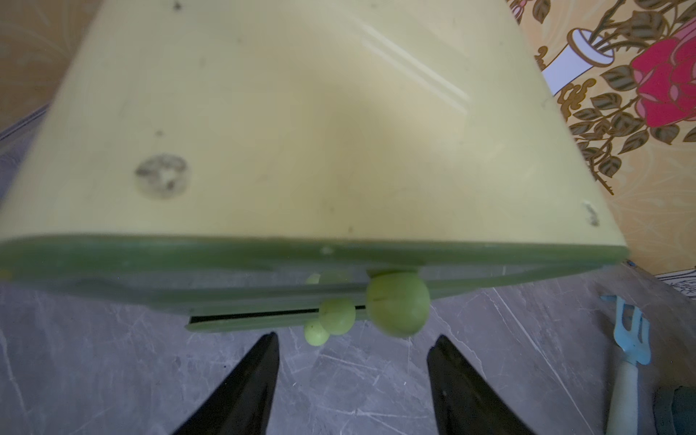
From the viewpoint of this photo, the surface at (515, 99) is 108 mm away.
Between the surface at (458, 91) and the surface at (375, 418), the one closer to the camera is the surface at (458, 91).
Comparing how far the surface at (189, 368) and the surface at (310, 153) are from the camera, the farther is the surface at (189, 368).
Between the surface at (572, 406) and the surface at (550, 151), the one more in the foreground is the surface at (550, 151).
